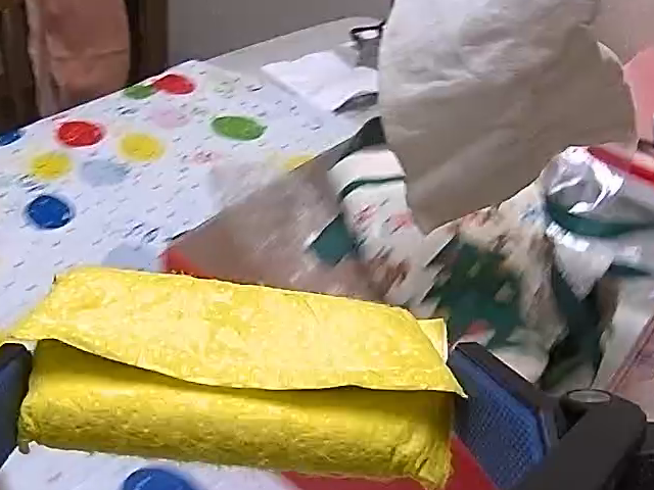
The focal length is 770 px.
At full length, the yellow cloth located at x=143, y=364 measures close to 2.9 inches.
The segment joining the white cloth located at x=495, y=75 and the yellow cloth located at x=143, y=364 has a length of 6.1 inches.
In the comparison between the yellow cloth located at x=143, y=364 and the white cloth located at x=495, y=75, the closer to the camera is the yellow cloth.
